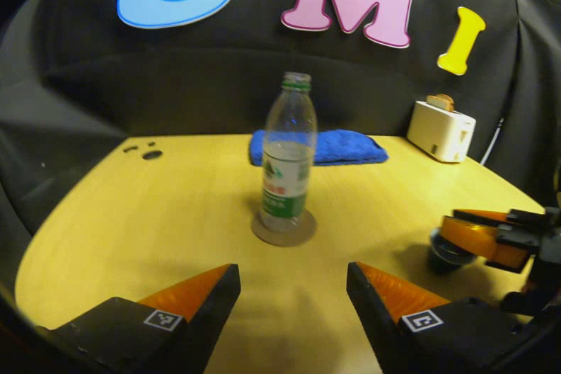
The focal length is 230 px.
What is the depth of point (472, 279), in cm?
22.7
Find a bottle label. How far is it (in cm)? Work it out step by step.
Position in the image: (283, 182)
Endpoints: (263, 183), (306, 189)
Apparent size = sqrt((306 - 263)^2 + (189 - 183)^2) = 43 px
Actual size: about 5.2 cm
Distance from the camera = focal length * actual size / apparent size = 230 * 5.2 / 43 = 27.8 cm
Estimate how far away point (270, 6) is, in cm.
38.7
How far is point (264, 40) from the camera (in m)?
0.446
